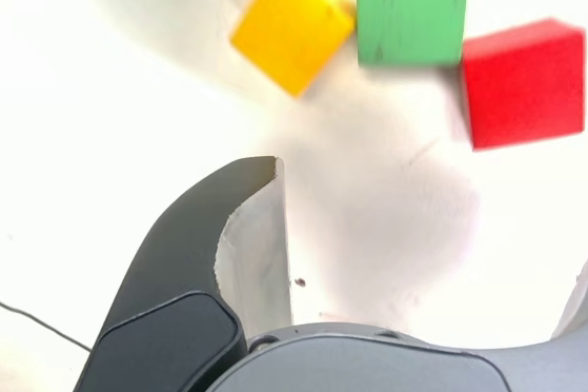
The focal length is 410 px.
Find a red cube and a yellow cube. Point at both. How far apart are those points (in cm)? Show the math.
Red cube: pixel (525, 82), depth: about 15.4 cm
Yellow cube: pixel (292, 24), depth: about 16.7 cm
Gap in the image plane: about 9.2 cm
Depth gap = 16.7 - 15.4 = 1.3 cm
Distance = sqrt(gap in the image plane^2 + depth gap^2) = sqrt(9.2^2 + 1.3^2) = 9.3 cm
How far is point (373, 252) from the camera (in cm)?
25.9
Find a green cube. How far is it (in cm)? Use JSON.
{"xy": [412, 5], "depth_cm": 15.3}
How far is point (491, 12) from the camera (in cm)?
18.0
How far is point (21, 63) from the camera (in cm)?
26.2
